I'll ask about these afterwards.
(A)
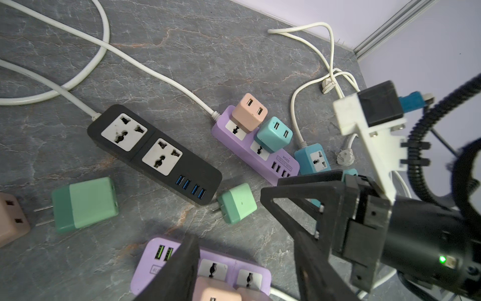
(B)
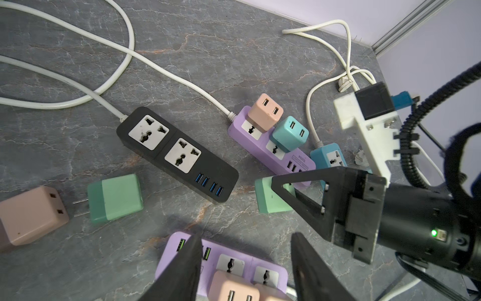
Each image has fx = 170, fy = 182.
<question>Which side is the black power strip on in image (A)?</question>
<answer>left</answer>
